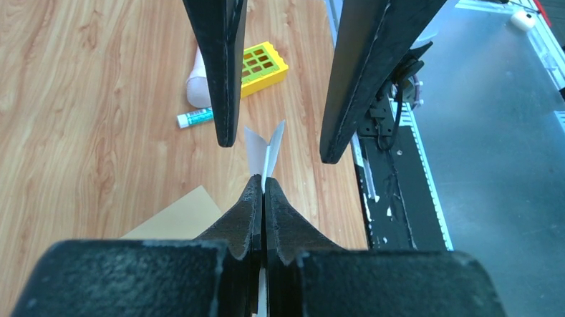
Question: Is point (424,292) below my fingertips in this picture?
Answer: Yes

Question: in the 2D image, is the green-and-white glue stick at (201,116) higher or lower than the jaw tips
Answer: Higher

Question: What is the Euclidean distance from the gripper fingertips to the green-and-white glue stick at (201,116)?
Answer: Approximately 13.1 inches

